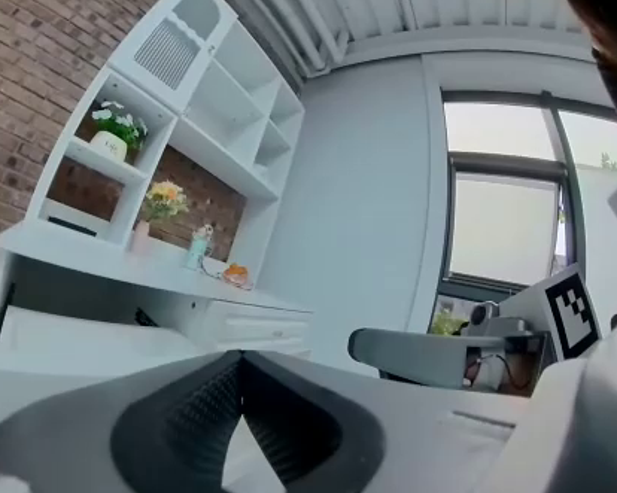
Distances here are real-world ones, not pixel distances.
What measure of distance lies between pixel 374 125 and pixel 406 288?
1119 mm

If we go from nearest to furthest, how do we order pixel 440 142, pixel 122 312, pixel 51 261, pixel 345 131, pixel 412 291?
pixel 51 261, pixel 122 312, pixel 412 291, pixel 440 142, pixel 345 131

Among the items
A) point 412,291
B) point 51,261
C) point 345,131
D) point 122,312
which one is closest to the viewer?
point 51,261

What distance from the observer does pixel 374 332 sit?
5.82 inches

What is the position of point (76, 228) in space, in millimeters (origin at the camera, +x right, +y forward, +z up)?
(-661, 428, 52)

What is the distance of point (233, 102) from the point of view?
943 millimetres

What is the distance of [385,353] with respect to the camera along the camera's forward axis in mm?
143

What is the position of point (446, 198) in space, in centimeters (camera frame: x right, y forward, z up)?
(77.8, 123.1, 25.5)

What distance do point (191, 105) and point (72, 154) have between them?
63.1cm

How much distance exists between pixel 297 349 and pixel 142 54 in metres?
1.201

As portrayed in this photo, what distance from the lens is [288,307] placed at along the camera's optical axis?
75.6 cm

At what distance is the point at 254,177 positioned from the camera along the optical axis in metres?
1.047

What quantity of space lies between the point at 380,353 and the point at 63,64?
1224 mm

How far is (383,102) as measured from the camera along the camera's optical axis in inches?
62.21

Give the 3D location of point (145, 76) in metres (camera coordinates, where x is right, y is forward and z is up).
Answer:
(-0.466, 0.470, 0.545)

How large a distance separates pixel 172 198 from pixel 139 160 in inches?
8.23

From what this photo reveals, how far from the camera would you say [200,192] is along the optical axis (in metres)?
1.104

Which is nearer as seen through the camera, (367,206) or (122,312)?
(122,312)

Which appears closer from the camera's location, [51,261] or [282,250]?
[51,261]

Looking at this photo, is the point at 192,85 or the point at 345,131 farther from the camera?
the point at 345,131

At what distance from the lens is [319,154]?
163.6 cm

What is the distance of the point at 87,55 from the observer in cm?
43.7

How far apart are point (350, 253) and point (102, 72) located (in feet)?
4.502
